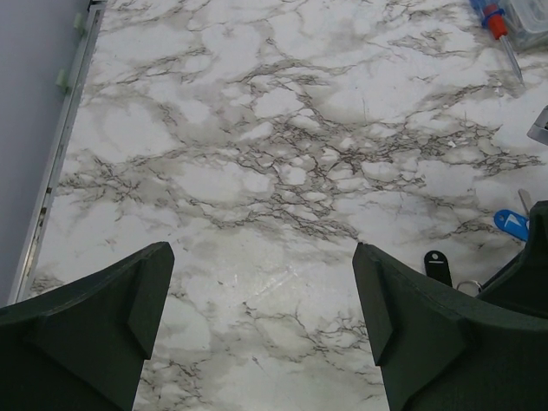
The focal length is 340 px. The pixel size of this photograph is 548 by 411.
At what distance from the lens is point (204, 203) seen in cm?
38.2

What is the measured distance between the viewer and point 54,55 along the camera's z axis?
0.48 m

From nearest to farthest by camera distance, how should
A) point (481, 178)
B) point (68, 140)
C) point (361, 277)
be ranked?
point (361, 277) → point (481, 178) → point (68, 140)

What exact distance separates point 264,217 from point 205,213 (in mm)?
67

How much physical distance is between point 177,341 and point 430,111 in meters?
0.37

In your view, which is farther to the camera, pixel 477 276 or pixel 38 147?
pixel 38 147

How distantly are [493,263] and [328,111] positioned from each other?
23.5cm

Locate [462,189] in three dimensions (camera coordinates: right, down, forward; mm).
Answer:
(196, -17, 348)

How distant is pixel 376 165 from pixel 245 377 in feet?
0.83

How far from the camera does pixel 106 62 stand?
1.531 ft

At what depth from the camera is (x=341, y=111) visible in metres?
0.40

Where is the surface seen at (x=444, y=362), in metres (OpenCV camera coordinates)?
(0.036, 0.033, 0.071)

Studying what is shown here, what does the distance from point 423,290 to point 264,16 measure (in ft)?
1.51

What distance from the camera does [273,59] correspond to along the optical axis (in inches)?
16.96

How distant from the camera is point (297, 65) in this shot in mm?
423

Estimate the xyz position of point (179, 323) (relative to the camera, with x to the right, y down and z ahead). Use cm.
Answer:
(-9.7, 12.1, 34.5)

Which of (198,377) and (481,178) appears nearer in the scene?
(198,377)

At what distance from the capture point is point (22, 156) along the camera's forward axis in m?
0.43

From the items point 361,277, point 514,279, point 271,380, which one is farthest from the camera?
point 271,380

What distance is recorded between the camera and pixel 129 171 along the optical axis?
40.8 cm

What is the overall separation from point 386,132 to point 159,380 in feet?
1.15

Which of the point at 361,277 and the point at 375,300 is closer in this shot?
the point at 375,300

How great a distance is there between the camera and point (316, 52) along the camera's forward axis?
42.6cm
